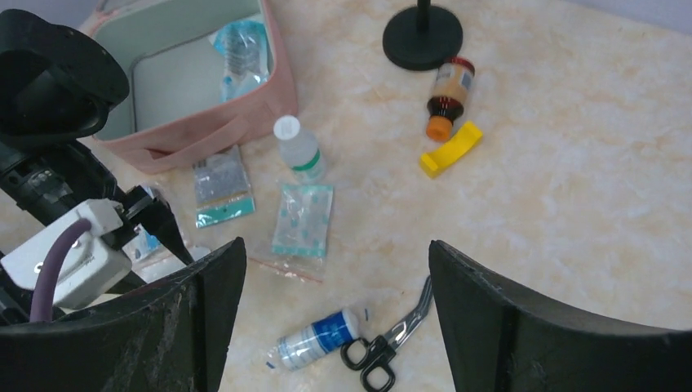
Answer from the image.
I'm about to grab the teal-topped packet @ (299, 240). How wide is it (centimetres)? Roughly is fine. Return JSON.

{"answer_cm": 6}

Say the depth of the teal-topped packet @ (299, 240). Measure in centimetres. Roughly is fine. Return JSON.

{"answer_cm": 42}

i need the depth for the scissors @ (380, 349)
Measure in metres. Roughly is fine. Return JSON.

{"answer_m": 0.36}

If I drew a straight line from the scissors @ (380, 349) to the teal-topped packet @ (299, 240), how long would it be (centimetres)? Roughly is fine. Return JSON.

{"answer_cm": 15}

